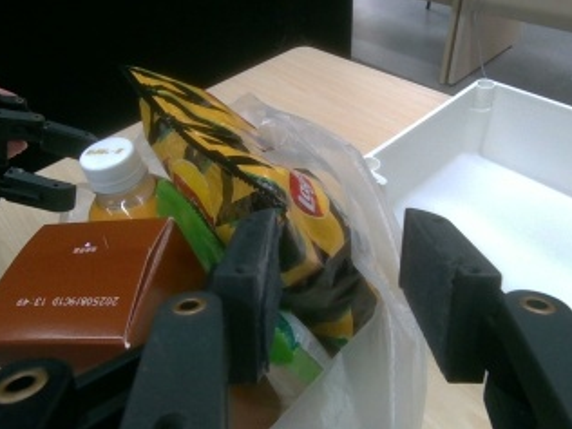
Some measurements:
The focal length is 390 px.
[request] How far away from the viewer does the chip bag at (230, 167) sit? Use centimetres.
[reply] ~15.5 centimetres
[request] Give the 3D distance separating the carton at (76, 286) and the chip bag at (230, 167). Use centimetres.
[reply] ~6.7 centimetres
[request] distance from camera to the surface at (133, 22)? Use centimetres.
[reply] ~119.7 centimetres
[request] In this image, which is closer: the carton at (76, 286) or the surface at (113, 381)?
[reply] the surface at (113, 381)
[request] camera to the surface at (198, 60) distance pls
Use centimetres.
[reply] ~139.8 centimetres
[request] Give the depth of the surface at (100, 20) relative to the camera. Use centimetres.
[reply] ~113.9 centimetres
